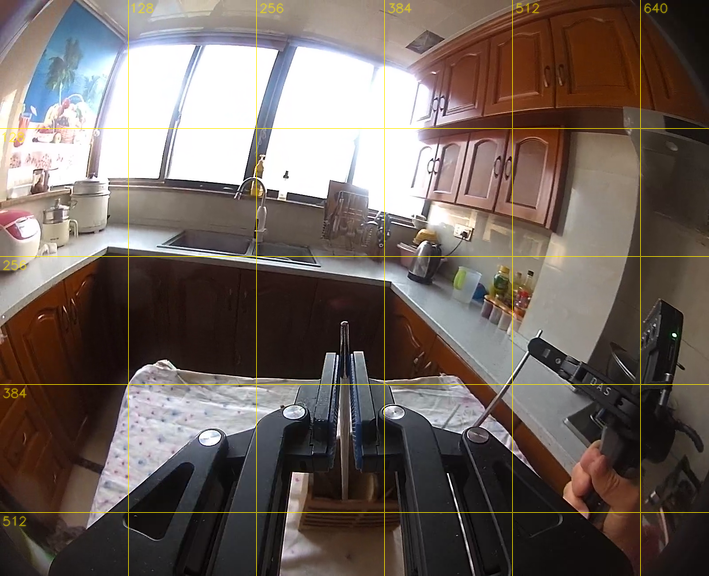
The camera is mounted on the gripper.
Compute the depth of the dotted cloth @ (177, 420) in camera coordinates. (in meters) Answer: The camera is separated from the dotted cloth @ (177, 420) by 0.38 metres.
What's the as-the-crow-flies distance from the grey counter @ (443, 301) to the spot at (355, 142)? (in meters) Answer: In the real scene, the grey counter @ (443, 301) and the spot at (355, 142) are separated by 1.27 metres, point to point.
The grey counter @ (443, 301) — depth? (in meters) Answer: Along the camera's viewing axis, the grey counter @ (443, 301) is 1.21 metres out.
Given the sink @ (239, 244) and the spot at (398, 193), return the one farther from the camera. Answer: Checking the sink @ (239, 244) against the spot at (398, 193), the farther from the camera turns out to be the spot at (398, 193).
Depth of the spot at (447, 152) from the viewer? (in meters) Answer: The scene depth at the spot at (447, 152) is 1.37 metres.
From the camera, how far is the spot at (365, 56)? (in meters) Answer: The spot at (365, 56) sits 1.44 metres from the camera.
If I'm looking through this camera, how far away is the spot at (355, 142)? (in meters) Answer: The scene depth at the spot at (355, 142) is 1.73 metres.
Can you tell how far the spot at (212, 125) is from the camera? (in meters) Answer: From the lens, the spot at (212, 125) is about 1.47 metres away.
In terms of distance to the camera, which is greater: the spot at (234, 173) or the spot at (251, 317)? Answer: Checking the spot at (234, 173) against the spot at (251, 317), the farther from the camera turns out to be the spot at (234, 173).
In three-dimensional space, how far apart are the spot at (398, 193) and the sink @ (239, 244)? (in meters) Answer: distance from the spot at (398, 193) to the sink @ (239, 244) is roughly 1.20 metres
